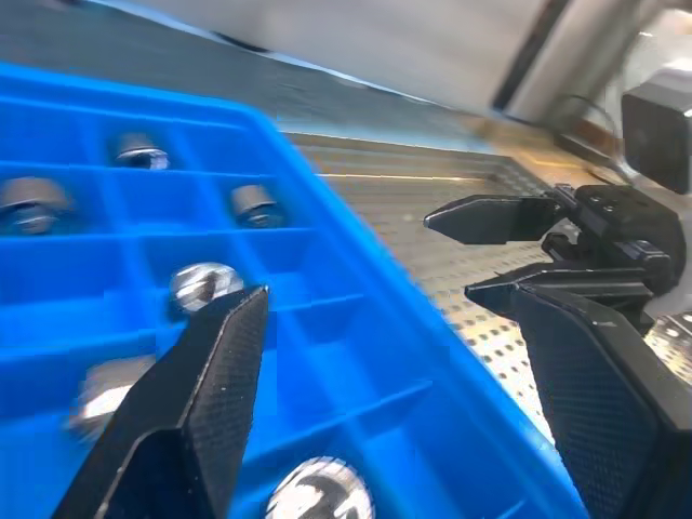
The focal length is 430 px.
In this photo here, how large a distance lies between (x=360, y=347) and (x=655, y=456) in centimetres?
16.6

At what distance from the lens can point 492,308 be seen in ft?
0.58

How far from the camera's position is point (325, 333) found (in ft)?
0.71

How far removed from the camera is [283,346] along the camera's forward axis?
0.19 metres

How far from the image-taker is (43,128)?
0.23m

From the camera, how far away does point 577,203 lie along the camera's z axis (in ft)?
0.69

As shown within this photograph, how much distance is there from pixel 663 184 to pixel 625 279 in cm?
5.0

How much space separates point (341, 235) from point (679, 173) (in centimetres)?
15.8

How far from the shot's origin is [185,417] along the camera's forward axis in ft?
0.20

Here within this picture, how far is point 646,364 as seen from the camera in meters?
0.07

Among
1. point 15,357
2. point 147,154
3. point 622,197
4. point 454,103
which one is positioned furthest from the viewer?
point 454,103

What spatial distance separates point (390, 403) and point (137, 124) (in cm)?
22.4

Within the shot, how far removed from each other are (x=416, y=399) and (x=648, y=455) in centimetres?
13.4

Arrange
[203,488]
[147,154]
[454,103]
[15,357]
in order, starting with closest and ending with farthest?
[203,488]
[15,357]
[147,154]
[454,103]

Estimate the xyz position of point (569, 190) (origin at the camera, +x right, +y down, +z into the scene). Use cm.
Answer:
(11.7, -3.7, 21.8)

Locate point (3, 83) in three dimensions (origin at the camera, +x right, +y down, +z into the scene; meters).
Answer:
(-0.178, -0.093, 0.217)

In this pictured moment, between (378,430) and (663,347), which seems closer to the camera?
(378,430)

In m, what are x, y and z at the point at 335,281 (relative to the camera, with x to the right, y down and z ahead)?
(-0.005, 0.011, 0.235)

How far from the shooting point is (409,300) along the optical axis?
0.20 meters

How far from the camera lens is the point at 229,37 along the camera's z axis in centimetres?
61.3

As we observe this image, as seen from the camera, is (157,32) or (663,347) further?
(157,32)

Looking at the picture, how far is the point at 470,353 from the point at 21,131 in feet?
0.84
